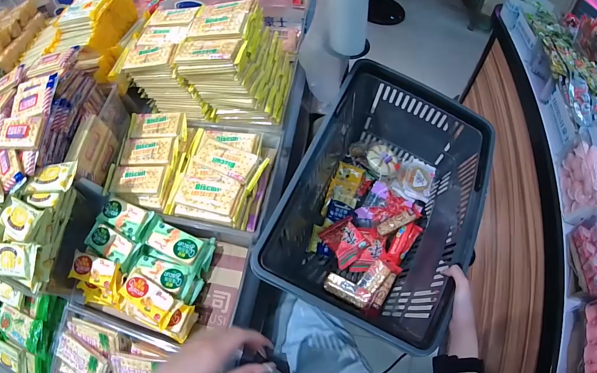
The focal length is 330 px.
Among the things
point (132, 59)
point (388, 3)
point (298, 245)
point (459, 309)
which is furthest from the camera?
point (388, 3)

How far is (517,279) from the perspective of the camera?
0.815 meters

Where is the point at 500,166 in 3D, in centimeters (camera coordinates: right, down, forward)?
(78.1, -9.7, 107.6)

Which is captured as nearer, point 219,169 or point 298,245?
point 219,169

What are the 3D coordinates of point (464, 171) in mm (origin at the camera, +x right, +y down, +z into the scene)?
(345, -38, 614)

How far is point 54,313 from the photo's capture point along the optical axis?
17.26 inches

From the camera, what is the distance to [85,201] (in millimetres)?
499

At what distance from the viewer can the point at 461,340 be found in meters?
0.400

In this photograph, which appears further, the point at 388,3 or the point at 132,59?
the point at 388,3

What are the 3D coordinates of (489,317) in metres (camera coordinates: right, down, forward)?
(0.672, 0.413, 0.910)

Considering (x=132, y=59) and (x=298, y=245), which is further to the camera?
(x=298, y=245)

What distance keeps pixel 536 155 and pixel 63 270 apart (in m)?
1.260

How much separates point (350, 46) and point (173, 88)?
0.338 metres

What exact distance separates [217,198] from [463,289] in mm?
418

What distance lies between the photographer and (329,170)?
0.782 metres

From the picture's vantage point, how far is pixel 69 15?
1.554 ft

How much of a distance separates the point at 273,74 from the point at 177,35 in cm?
20.3

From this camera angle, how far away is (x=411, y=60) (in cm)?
199.0

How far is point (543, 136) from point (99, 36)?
118.4 centimetres

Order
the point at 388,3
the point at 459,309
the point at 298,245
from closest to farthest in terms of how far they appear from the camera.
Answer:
the point at 459,309 < the point at 298,245 < the point at 388,3

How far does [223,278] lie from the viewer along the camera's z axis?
0.506 m

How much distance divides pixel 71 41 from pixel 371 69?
61.5 centimetres

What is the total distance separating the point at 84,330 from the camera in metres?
0.411
